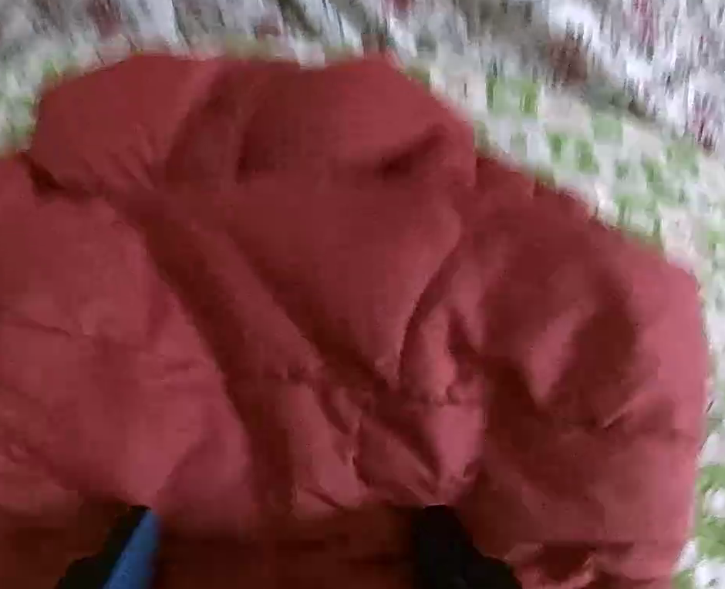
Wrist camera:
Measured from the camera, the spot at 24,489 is 106 millimetres away.
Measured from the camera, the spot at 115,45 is 329 millimetres away.
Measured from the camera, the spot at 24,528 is 103 millimetres away.
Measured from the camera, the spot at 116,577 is 71 millimetres away.
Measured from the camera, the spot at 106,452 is 112 millimetres away.
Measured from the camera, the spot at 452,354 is 129 millimetres away.
